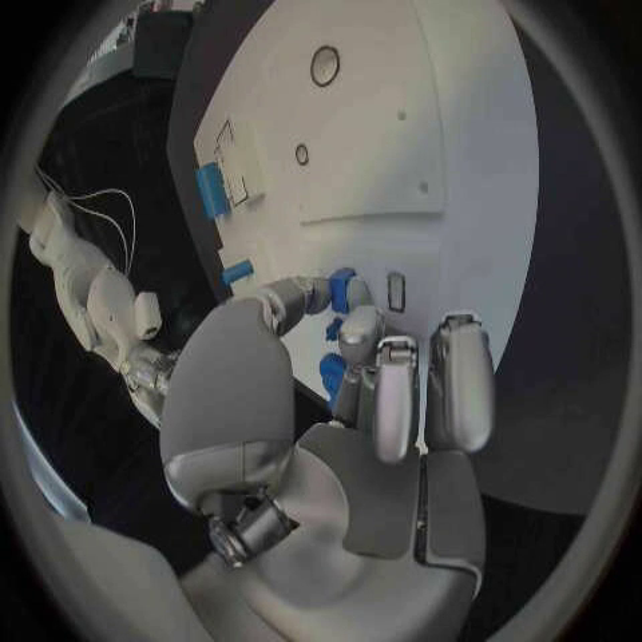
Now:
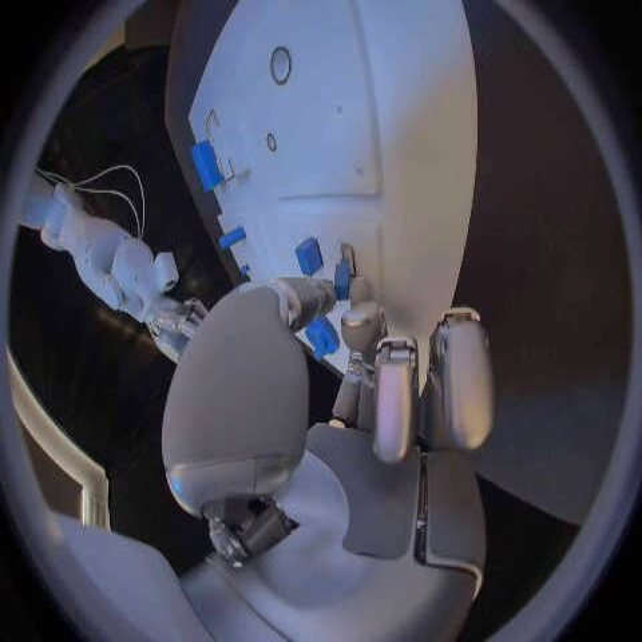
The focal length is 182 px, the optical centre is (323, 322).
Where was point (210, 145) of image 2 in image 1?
[218, 166]
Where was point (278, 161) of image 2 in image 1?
[309, 176]
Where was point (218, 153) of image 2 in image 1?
[228, 174]
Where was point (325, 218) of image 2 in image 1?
[366, 247]
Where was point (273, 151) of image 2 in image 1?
[303, 165]
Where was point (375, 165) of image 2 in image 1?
[442, 181]
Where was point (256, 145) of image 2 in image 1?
[280, 158]
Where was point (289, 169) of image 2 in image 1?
[324, 185]
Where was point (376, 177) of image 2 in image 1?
[442, 195]
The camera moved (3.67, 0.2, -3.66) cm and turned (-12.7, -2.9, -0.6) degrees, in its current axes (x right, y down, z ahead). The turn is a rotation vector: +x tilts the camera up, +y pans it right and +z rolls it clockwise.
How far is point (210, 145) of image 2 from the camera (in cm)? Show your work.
In image 1: (218, 166)
Lens distortion: too large to triangulate
Estimated depth: about 17.4 cm
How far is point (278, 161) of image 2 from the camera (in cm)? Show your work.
In image 1: (309, 176)
Lens distortion: too large to triangulate
Estimated depth: about 13.6 cm
